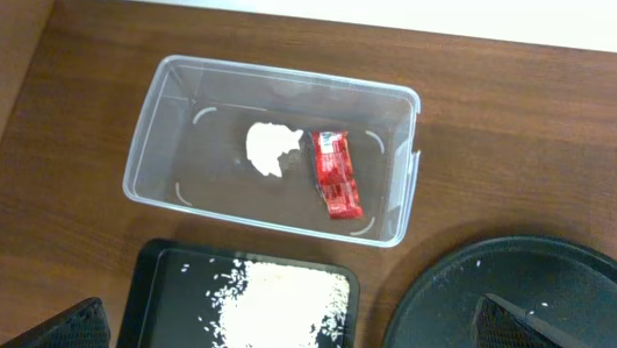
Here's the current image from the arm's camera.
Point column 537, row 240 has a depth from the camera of 46.6 centimeters.
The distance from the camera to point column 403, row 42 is 57.6 centimeters.
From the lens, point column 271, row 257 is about 46.6 centimeters away.
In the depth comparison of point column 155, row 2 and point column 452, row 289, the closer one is point column 452, row 289.
